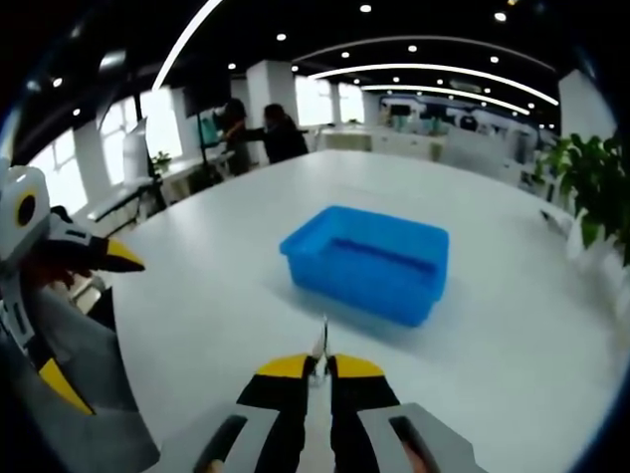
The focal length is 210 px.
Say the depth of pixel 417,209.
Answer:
40.3 centimetres
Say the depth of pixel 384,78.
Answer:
431.8 centimetres
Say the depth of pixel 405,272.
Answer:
24.5 centimetres
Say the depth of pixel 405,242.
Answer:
26.0 centimetres
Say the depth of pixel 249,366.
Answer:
15.7 centimetres
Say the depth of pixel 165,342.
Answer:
17.5 centimetres
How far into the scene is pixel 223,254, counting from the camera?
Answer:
31.9 centimetres
